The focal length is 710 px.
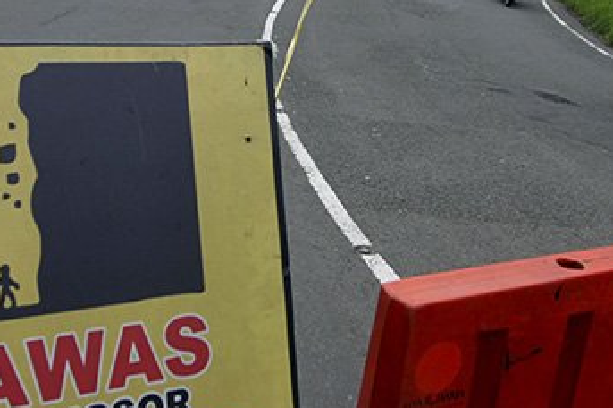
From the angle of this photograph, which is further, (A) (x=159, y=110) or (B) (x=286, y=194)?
(B) (x=286, y=194)

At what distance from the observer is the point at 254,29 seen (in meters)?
9.96

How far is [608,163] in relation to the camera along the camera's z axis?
229 inches

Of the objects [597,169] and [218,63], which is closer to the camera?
[218,63]

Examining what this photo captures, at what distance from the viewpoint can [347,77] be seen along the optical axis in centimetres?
781

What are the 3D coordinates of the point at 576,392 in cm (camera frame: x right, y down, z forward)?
(86, 59, 234)

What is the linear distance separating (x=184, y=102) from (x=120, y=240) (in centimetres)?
40

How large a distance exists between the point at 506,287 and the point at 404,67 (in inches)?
264

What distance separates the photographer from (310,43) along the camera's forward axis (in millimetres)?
9232

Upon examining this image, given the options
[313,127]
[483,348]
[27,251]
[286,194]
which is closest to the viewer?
[27,251]

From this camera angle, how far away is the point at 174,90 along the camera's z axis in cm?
190

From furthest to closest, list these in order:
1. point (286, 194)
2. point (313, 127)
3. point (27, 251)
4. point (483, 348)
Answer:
point (313, 127) > point (286, 194) > point (483, 348) > point (27, 251)

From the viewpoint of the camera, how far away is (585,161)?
5796 millimetres

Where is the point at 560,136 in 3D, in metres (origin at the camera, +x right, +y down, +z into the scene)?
(2.32, -0.62, 6.39)

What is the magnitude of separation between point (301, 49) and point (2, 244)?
755 cm

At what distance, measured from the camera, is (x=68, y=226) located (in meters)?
1.77

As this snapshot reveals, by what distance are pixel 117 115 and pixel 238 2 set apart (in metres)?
10.4

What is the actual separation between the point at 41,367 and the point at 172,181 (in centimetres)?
53

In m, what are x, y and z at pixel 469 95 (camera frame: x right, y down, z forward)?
(1.75, -1.17, 7.47)

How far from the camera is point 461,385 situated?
7.02 feet

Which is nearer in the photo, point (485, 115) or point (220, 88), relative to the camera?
point (220, 88)

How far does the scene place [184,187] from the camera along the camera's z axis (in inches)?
74.4

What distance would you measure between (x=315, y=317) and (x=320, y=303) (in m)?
0.13
